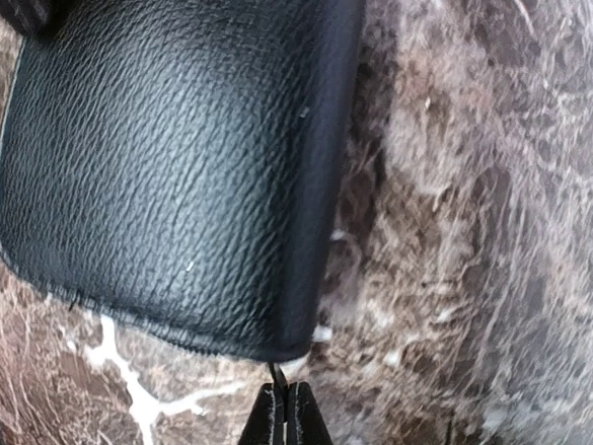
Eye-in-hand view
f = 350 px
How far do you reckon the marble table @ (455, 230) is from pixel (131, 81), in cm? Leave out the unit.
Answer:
9.8
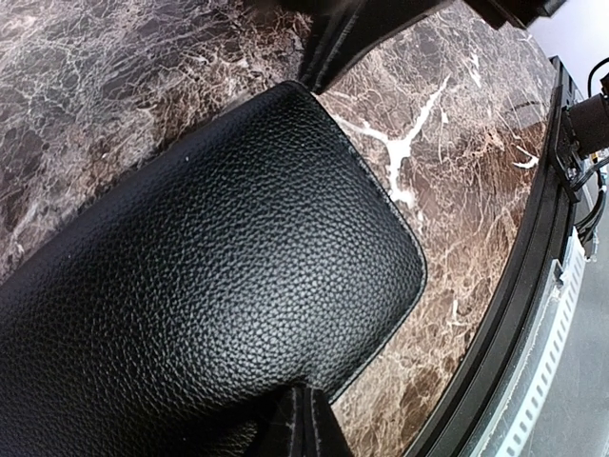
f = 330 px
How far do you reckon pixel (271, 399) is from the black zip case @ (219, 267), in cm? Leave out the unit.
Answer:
4.3
